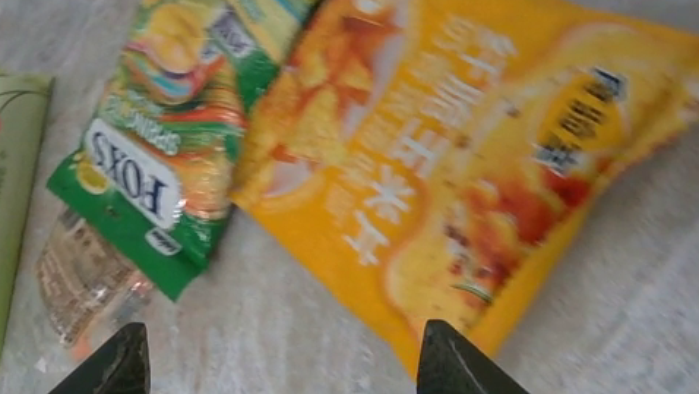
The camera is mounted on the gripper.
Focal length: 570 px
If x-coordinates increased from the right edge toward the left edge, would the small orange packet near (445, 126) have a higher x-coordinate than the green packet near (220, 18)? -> No
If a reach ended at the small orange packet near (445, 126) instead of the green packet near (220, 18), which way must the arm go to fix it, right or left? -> Left
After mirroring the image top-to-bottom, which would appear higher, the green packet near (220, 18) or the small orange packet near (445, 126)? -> The small orange packet
